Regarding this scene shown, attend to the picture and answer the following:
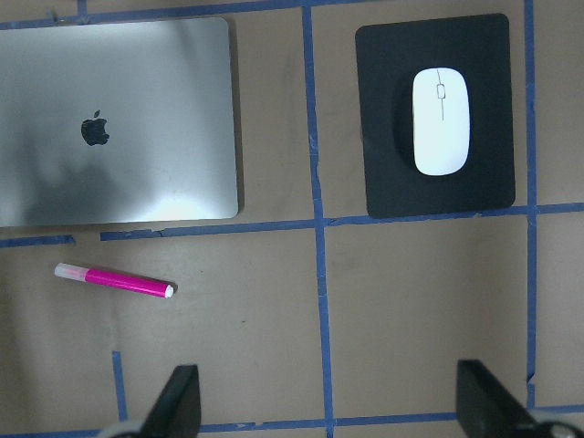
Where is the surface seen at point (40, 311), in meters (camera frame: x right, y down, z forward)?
(-0.303, 0.113, 0.496)

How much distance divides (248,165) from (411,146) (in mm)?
183

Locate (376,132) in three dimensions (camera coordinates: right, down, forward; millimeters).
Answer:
(88, -93, 469)

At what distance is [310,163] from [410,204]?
0.12 m

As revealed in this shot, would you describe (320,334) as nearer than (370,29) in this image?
No

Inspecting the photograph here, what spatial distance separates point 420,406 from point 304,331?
0.17 m

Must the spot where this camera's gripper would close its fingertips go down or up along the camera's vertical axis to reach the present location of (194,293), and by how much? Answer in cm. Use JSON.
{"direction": "down", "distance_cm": 3.0}

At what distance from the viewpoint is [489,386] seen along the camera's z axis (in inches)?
4.89

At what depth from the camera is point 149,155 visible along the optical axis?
18.49 inches

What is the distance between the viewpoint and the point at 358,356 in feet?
1.63

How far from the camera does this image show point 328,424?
1.658 ft

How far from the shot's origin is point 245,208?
47.9cm

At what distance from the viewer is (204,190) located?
1.548 feet

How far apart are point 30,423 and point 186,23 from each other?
1.672 ft

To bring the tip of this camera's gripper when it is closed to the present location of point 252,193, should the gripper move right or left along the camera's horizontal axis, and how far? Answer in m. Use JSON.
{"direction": "left", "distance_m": 0.062}

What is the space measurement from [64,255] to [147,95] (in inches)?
8.20

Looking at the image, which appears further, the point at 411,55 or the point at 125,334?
the point at 125,334

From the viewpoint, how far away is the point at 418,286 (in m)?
0.49

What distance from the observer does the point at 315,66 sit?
462mm

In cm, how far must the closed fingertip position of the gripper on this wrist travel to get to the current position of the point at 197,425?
4.9

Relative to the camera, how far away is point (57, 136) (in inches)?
18.42

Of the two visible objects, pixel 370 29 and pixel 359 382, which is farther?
pixel 359 382

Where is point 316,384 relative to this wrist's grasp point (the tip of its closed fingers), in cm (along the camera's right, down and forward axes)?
(1.1, 14.0, 34.1)

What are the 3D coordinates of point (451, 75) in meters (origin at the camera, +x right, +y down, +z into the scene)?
(0.162, -0.149, 0.445)

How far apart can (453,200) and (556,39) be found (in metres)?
0.20
